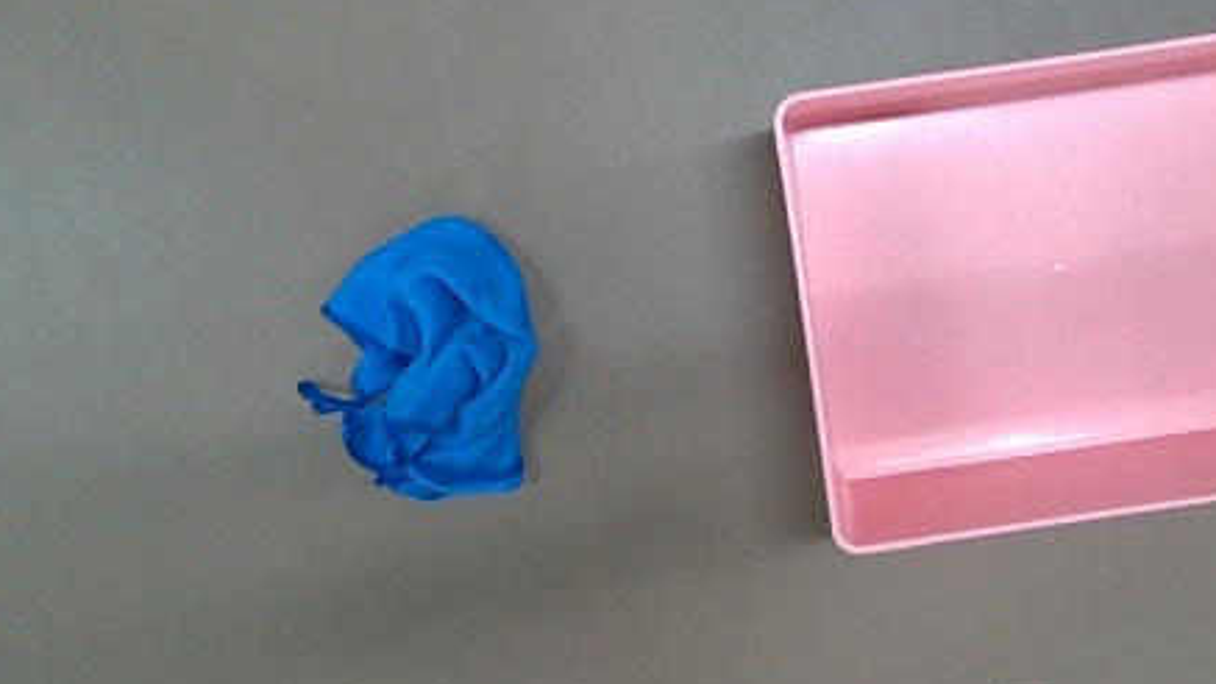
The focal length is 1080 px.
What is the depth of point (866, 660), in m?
0.680
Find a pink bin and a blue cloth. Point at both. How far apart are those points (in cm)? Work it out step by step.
Pink bin: pixel (1111, 282), depth ≈ 64.2 cm
Blue cloth: pixel (429, 310), depth ≈ 62.3 cm
Gap across the image ≈ 40.1 cm
Depth gap = 64.2 - 62.3 = 1.9 cm
Straight-line distance = sqrt(gap across the image^2 + depth gap^2) = sqrt(40.1^2 + 1.9^2) = 40.1 cm
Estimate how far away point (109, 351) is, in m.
0.655
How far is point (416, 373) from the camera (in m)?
0.624
